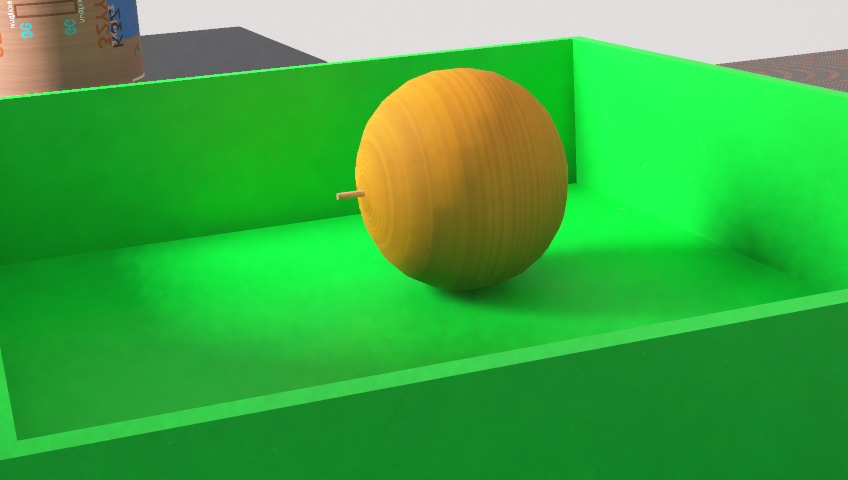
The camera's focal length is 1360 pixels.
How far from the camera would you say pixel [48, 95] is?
582 mm
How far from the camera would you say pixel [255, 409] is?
224 mm
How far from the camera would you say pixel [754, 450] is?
260 mm
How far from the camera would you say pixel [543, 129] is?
489 mm
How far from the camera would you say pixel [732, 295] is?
494 mm
